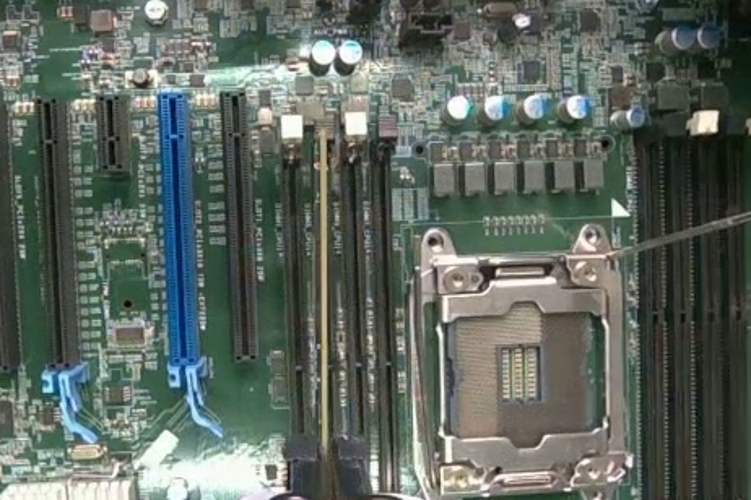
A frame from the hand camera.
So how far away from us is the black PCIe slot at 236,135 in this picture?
8.4 in

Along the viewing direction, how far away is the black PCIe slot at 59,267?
8.3 in

